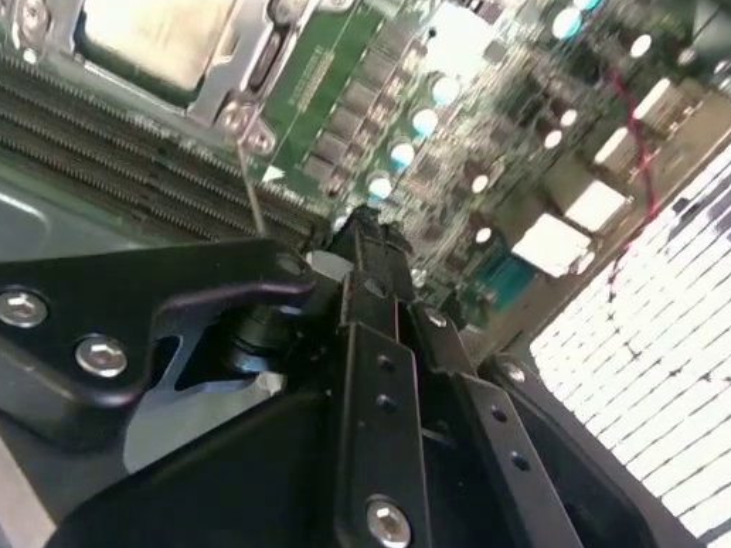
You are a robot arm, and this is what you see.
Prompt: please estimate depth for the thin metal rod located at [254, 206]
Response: 21.0 cm

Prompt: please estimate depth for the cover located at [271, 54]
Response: 18.1 cm

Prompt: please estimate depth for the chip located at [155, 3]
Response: 16.7 cm

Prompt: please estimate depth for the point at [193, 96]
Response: 18.5 cm

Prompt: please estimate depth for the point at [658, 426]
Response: 15.0 cm

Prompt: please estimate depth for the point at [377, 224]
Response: 15.7 cm

